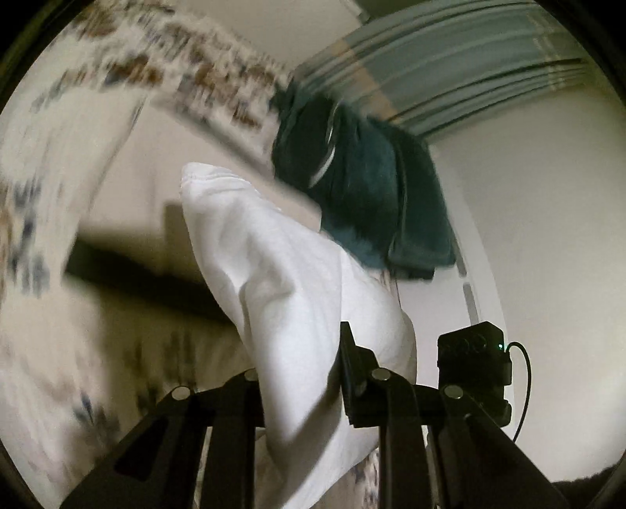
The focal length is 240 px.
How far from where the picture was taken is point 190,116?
399mm

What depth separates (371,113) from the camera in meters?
1.369

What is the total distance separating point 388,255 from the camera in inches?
34.85

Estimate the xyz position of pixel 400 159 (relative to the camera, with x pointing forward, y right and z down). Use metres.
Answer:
(0.920, 0.358, -0.461)

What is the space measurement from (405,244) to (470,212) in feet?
2.226

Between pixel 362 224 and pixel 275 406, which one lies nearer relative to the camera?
pixel 275 406

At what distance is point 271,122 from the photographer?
671mm

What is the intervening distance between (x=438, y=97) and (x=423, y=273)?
4.025 feet

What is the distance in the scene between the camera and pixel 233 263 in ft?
0.355

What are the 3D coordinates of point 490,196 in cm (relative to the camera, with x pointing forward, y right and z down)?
(111.0, 102.4, -41.3)

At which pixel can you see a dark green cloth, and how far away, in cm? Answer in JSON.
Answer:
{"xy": [364, 188], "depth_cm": 67.4}

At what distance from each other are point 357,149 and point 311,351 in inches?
28.41

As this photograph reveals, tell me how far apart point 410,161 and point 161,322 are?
3.607 ft

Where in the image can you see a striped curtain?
[450,70]

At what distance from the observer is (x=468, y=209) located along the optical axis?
1178 mm

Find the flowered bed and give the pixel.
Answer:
(35, 372)

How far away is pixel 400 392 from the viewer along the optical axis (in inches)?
2.71

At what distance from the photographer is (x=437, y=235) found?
979 millimetres

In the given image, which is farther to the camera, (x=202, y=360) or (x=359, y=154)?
(x=359, y=154)

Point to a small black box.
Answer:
(473, 360)

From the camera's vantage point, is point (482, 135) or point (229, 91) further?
point (482, 135)
